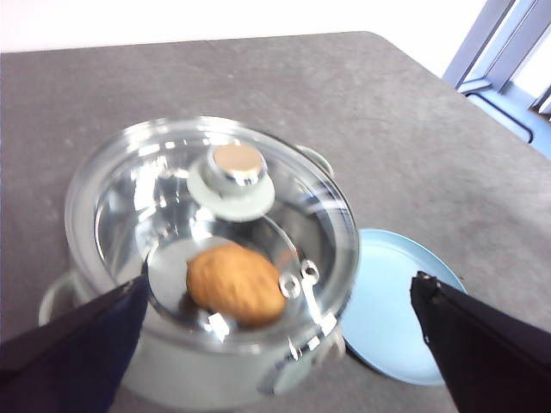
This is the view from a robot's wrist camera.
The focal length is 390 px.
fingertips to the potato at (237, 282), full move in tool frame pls Left by 37 mm; down by 101 mm; forward by 167 mm.
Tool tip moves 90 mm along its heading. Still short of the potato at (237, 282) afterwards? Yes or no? Yes.
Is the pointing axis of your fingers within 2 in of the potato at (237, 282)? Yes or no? No.
